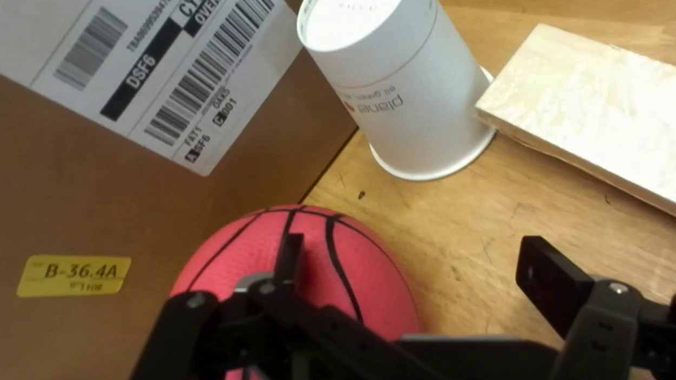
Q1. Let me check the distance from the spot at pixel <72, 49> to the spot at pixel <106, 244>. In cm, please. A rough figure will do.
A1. 10 cm

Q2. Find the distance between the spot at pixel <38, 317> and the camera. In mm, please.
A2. 207 mm

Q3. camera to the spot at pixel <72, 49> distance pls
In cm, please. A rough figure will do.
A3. 16 cm

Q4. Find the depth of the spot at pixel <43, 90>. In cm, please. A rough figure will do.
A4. 16 cm

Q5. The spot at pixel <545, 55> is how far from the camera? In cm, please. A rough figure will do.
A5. 19 cm

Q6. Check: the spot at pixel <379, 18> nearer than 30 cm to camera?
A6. yes

